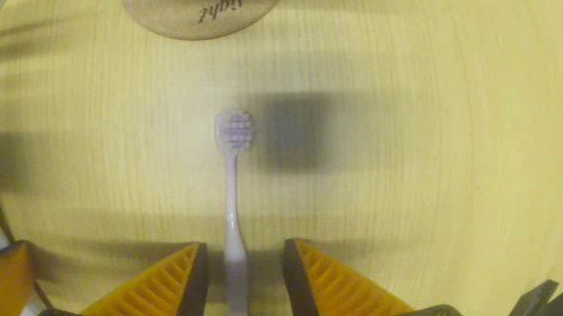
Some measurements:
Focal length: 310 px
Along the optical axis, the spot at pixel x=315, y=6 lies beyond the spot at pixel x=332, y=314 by 4.1 centimetres.
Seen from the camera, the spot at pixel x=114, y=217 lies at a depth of 13.1 centimetres.
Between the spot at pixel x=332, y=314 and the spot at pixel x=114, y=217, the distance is 11.1 centimetres.
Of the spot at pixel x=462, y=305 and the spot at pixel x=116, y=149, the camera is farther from the spot at pixel x=462, y=305.
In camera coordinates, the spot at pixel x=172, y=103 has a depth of 12.8 centimetres.
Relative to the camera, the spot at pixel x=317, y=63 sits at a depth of 13.2 centimetres.
